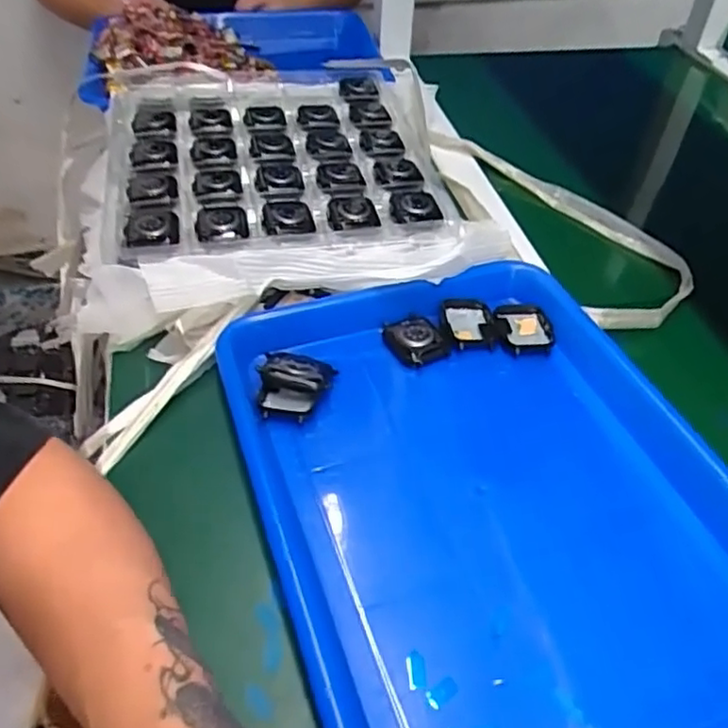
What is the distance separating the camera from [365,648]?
1.059 ft

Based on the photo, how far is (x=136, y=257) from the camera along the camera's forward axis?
0.468m

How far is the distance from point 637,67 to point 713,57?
9.9cm

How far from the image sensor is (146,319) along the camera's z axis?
444 mm

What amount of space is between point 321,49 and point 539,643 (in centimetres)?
75.4

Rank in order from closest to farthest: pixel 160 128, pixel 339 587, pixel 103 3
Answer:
1. pixel 339 587
2. pixel 160 128
3. pixel 103 3

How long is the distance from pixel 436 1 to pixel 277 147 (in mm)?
1029

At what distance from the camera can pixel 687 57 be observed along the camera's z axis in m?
0.875

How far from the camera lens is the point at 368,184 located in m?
0.546

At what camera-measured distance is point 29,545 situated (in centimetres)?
29.4

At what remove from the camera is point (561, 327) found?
467 millimetres

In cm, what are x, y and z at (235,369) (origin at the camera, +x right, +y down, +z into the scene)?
(-8.5, 0.3, 43.3)

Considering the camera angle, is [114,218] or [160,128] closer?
[114,218]

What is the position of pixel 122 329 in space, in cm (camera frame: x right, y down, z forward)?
(-16.6, -2.4, 45.4)

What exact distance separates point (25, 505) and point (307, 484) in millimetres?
154

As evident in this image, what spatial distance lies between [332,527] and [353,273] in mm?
186

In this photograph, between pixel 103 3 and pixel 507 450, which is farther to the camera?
pixel 103 3

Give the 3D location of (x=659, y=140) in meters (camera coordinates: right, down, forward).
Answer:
(0.438, -0.330, 0.978)

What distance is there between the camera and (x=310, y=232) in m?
0.487

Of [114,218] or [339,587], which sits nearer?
[339,587]

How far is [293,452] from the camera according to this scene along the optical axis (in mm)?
412

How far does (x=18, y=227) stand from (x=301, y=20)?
98.1 centimetres

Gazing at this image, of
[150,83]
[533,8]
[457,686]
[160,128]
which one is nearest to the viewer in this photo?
[457,686]
